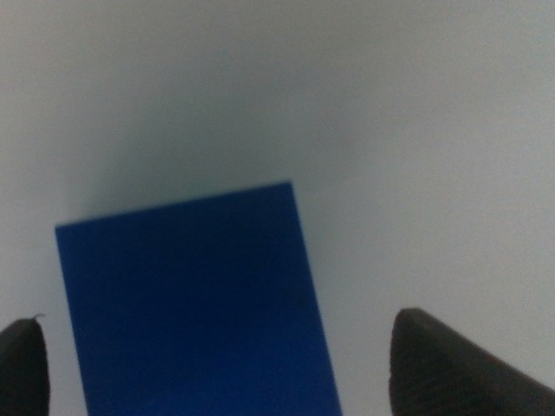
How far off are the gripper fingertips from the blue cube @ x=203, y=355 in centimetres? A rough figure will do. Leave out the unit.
2
